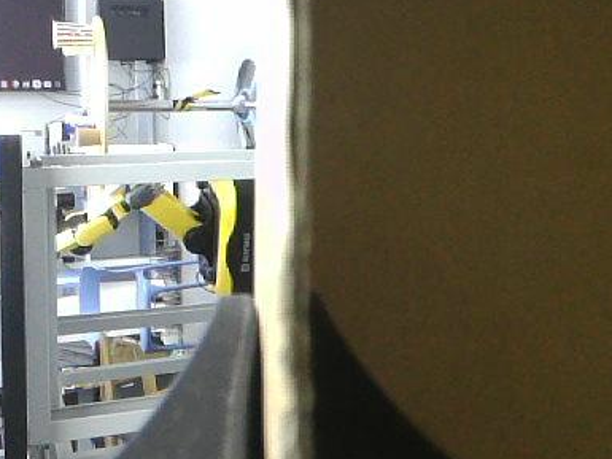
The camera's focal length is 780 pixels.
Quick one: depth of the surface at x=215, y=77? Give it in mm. 5175
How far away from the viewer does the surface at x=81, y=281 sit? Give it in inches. 215.6
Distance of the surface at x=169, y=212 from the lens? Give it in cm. 435.6
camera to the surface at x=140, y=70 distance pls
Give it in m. 6.688
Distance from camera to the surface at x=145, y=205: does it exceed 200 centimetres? Yep.
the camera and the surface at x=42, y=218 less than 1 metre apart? Nope.
